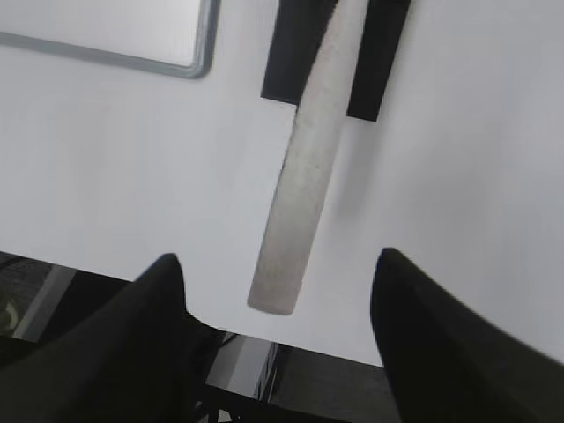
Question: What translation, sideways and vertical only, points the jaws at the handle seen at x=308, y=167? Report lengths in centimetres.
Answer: right: 1.1 / up: 1.9

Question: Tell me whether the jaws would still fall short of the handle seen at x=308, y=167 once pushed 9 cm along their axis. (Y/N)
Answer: N.

